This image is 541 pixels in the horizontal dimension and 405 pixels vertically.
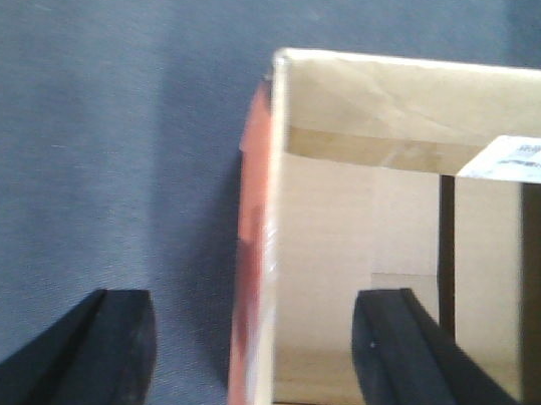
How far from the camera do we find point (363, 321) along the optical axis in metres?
0.102

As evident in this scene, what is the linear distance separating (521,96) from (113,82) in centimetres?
22.3

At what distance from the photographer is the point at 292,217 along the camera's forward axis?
0.989ft

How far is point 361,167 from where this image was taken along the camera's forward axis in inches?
12.18

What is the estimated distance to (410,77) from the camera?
18.3cm

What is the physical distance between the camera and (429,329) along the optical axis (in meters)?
0.097

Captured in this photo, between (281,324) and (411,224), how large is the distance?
100 mm

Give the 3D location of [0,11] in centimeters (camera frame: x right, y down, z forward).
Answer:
(-16.5, -11.7, 29.3)

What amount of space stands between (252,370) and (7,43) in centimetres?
25.1

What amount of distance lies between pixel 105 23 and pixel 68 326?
257mm

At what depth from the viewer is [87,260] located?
11.50 inches

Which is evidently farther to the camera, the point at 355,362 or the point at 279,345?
the point at 279,345

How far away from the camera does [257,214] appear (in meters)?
0.191

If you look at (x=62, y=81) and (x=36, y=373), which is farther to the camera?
(x=62, y=81)

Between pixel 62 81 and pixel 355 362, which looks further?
pixel 62 81

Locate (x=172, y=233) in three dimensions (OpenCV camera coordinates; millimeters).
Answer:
(-60, 19, 299)

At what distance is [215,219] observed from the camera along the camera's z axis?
0.303m
